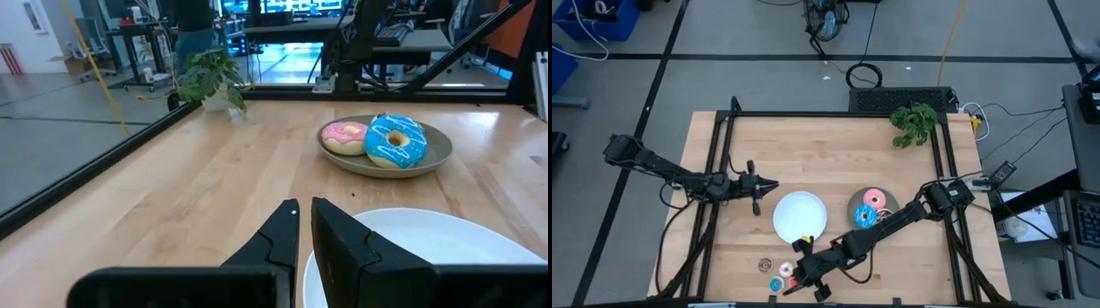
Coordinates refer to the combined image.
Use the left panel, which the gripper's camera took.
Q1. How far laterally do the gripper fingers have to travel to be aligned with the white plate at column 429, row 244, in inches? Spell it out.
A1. Five inches to the right

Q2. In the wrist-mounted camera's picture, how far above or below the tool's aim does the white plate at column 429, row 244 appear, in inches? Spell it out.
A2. Four inches down

